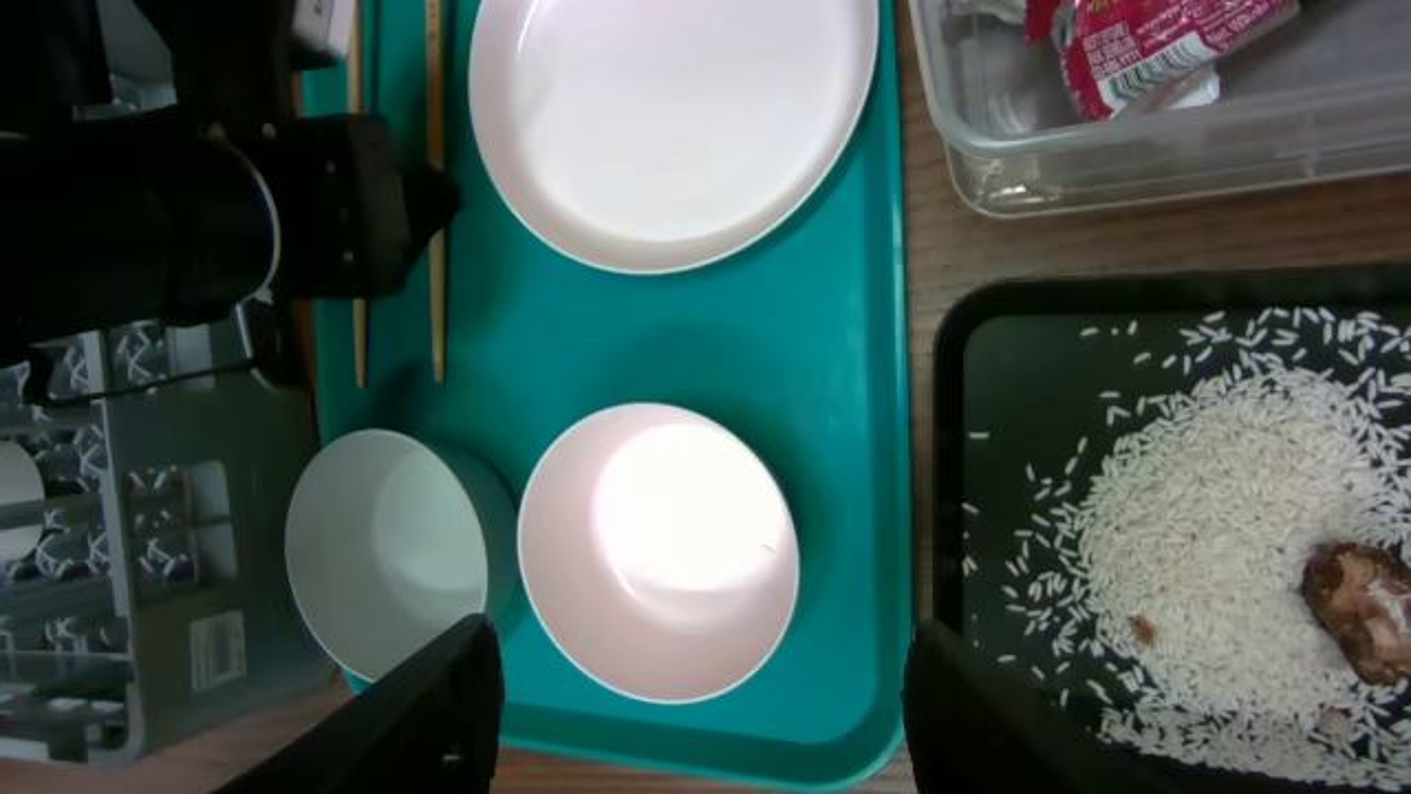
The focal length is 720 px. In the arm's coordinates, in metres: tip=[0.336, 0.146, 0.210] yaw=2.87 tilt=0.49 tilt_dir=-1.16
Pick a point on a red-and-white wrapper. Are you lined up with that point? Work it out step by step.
Red-and-white wrapper: pixel (1134, 43)
Where the gripper would land: (867, 453)
Gap right in the image ≈ 0.083 m
Gap up in the image ≈ 0.136 m
Image right, in the arm's axes = (cos(yaw), sin(yaw)) = (cos(2.87), sin(2.87)) = (-0.963, 0.268)
Image up, in the arm's axes = (-sin(yaw), cos(yaw)) = (-0.268, -0.963)
Move = gap right * image right + gap up * image up = 0.083 * (-0.963, 0.268) + 0.136 * (-0.268, -0.963) = (-0.116, -0.109) m
Target = tip + move = (0.336, 0.146) + (-0.116, -0.109) = (0.220, 0.037) m
Distance to move = sqrt((-0.116)^2 + (-0.109)^2) = 0.159 m
Lined up (within 0.02 m)? 0.159 >= 0.02, so no
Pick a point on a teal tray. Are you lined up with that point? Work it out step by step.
Teal tray: pixel (757, 340)
Where the gripper would land: (867, 453)
Gap right in the image ≈ -0.047 m
Gap up in the image ≈ 0.046 m
Image right, in the arm's axes = (cos(yaw), sin(yaw)) = (cos(2.87), sin(2.87)) = (-0.963, 0.268)
Image up, in the arm's axes = (-sin(yaw), cos(yaw)) = (-0.268, -0.963)
Move = gap right * image right + gap up * image up = -0.047 * (-0.963, 0.268) + 0.046 * (-0.268, -0.963) = (0.033, -0.057) m
Target = tip + move = (0.336, 0.146) + (0.033, -0.057) = (0.369, 0.089) m
Distance to move = sqrt(0.033^2 + (-0.057)^2) = 0.066 m
Lined up (within 0.02 m)? 0.066 >= 0.02, so no
